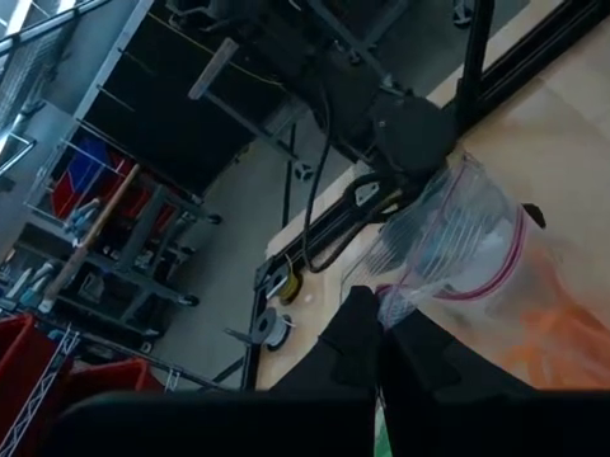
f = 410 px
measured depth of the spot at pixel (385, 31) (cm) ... 320.9
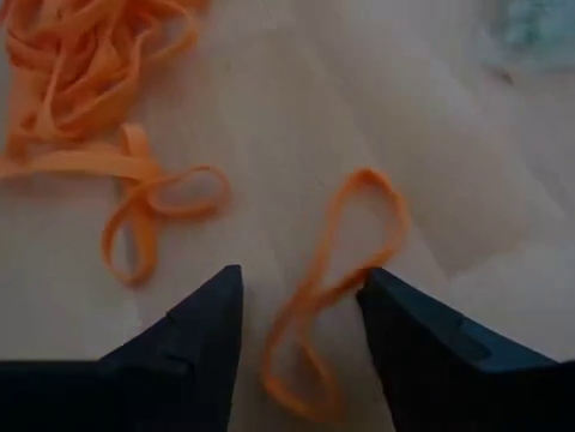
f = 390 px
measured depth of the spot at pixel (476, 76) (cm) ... 14.5
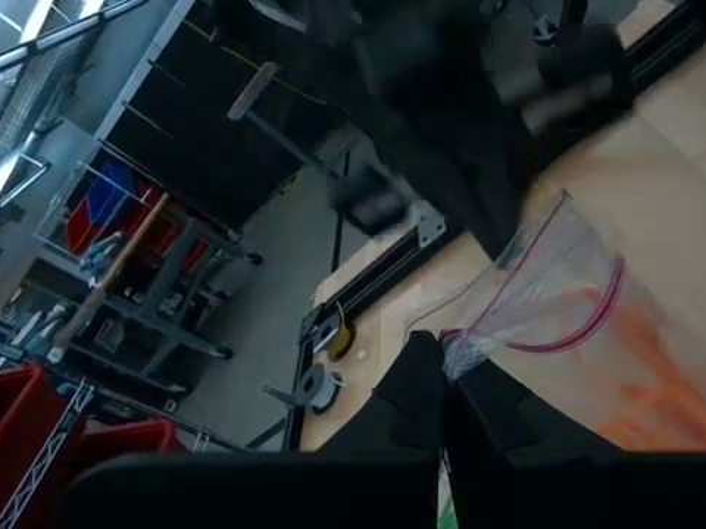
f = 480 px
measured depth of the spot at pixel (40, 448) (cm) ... 109.3
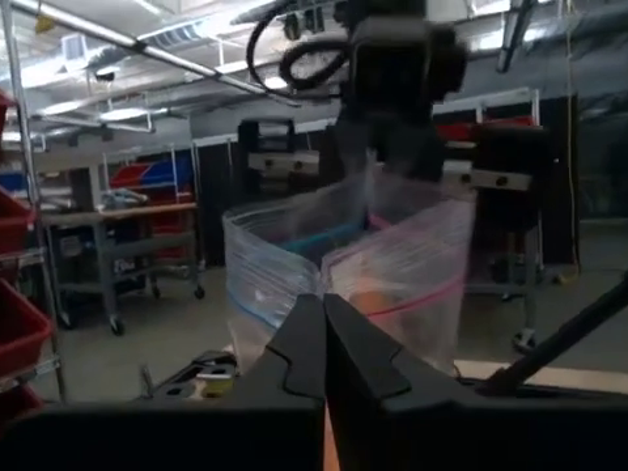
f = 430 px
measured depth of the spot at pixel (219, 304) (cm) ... 388.9
